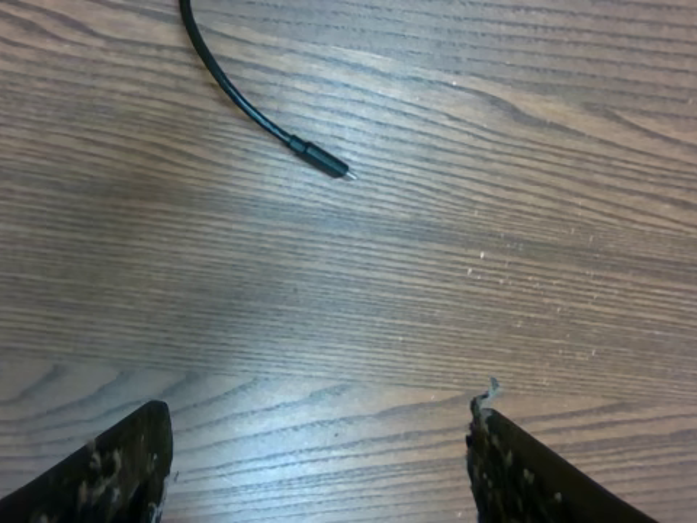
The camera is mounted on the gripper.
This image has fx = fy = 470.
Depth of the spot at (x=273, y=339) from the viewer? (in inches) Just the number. 9.3
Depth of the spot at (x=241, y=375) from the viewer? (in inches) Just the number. 9.4
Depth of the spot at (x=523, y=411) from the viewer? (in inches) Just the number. 11.1
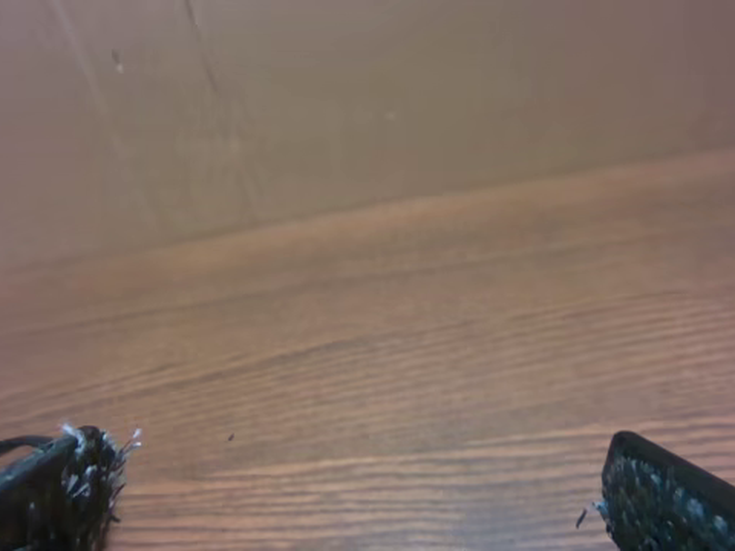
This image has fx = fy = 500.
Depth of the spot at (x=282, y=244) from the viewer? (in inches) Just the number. 23.6
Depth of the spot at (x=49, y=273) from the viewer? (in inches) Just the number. 25.9
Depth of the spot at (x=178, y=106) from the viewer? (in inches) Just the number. 22.6
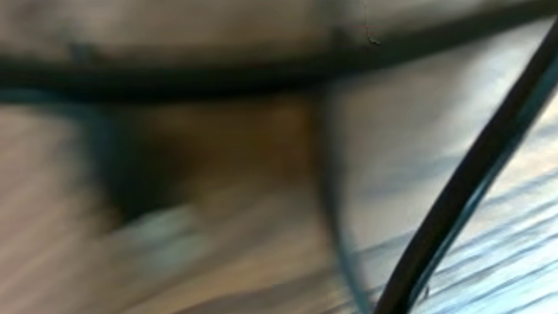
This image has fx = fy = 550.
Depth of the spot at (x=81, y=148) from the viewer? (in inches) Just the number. 5.4
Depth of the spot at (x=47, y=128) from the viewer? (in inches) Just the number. 5.4
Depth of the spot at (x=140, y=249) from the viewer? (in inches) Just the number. 5.6
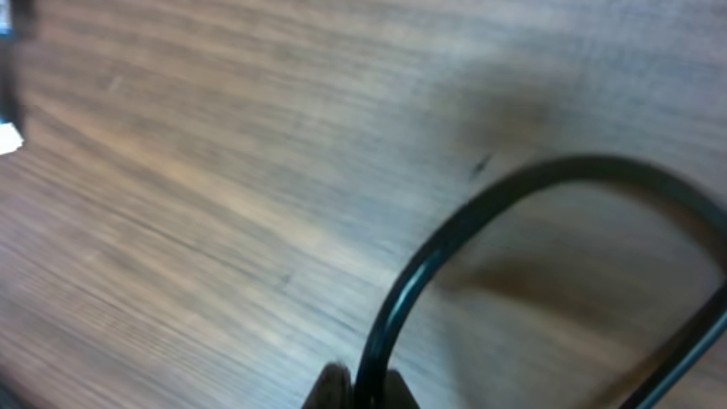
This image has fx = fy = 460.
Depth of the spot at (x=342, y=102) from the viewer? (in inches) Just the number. 4.9
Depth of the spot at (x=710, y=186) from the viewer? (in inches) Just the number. 4.0
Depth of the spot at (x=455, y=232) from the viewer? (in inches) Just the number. 4.7
